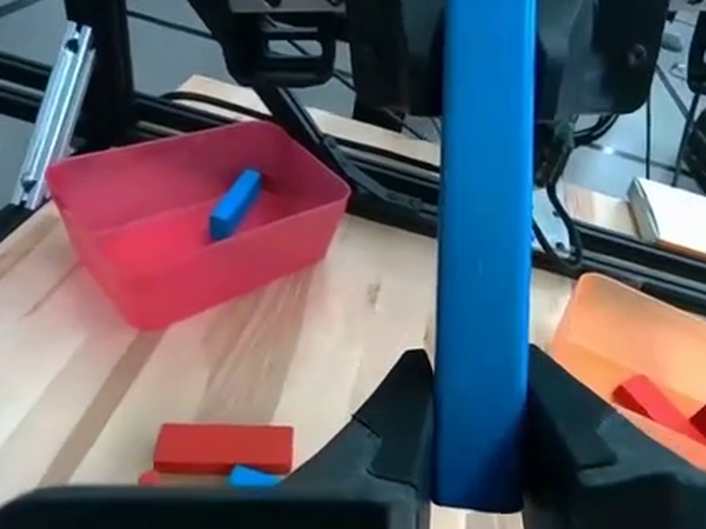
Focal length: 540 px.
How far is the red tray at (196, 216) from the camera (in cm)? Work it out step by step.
Real size: about 13.8 cm
Edge pixels: (176, 135), (242, 294)
Size in the image = sqrt((242 - 176)^2 + (294 - 135)^2) = 172 px
Distance = focal length * real size / size in the image = 540 * 13.8 / 172 = 43.3 cm
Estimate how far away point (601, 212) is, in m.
0.614
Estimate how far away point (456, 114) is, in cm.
8.6
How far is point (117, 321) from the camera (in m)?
0.367
